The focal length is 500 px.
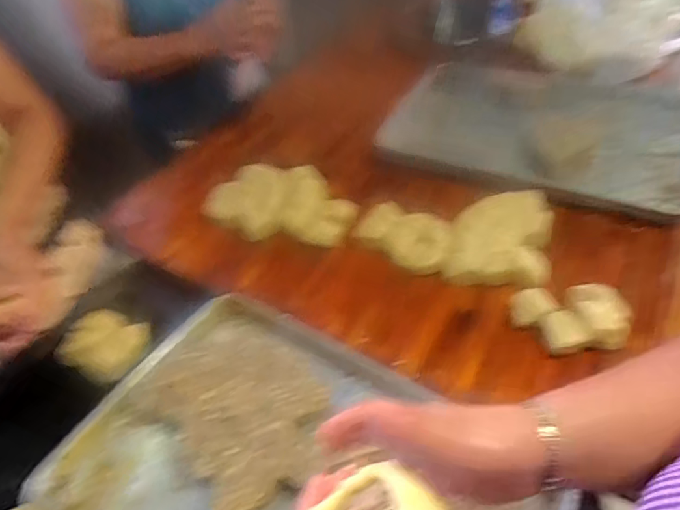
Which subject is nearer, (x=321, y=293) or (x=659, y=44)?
(x=321, y=293)

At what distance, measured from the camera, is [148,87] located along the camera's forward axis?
111.1cm

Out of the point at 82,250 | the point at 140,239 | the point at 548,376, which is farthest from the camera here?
the point at 140,239

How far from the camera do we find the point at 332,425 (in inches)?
14.45

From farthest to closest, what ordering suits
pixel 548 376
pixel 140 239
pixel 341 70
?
pixel 341 70, pixel 140 239, pixel 548 376

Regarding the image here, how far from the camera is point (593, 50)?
117.9 centimetres

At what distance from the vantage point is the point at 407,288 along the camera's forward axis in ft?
2.779

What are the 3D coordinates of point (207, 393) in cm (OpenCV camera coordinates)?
(-19.4, 20.4, 72.7)

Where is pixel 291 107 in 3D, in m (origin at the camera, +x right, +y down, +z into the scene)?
(-0.159, -0.480, 1.614)

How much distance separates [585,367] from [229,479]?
51.6cm

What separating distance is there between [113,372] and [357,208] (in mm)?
500

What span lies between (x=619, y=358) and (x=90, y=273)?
0.891 meters

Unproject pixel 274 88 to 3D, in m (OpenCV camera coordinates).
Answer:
(-0.208, -0.529, 1.569)

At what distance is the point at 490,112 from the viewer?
1133mm

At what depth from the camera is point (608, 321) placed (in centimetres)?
72.2

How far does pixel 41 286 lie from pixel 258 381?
398mm

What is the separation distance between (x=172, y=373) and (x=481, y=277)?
507 mm

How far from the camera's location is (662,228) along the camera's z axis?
2.826 feet

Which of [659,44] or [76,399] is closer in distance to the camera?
[76,399]

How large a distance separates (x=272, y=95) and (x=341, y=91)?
280mm

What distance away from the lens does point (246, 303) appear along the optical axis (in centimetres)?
85.0

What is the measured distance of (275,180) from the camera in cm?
102.9

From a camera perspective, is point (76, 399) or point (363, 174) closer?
point (76, 399)
